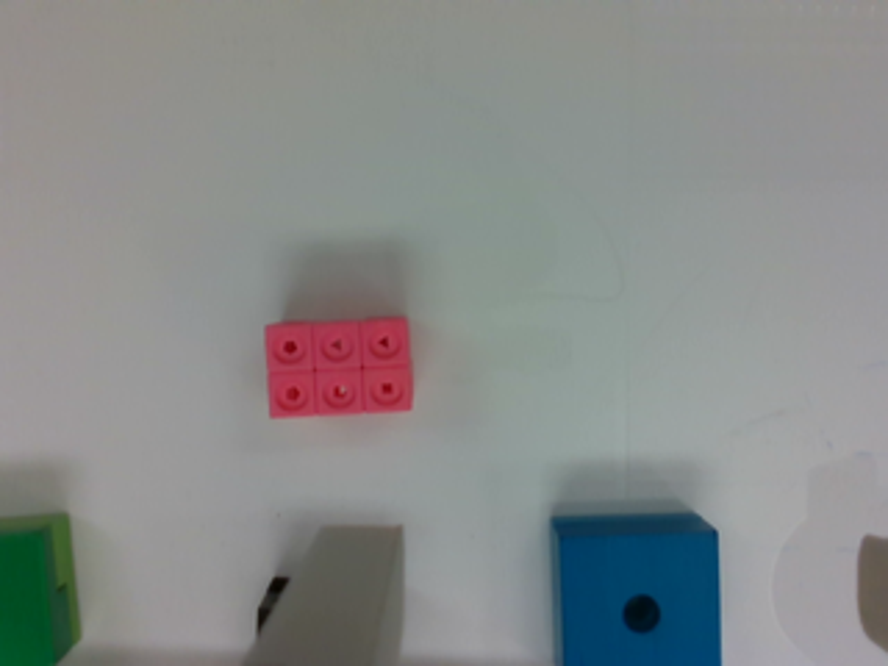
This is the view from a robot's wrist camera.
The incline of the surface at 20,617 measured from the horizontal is 3 deg.
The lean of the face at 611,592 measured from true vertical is 89 deg.
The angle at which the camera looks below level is 87 deg.
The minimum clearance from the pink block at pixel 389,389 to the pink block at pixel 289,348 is 22 mm.
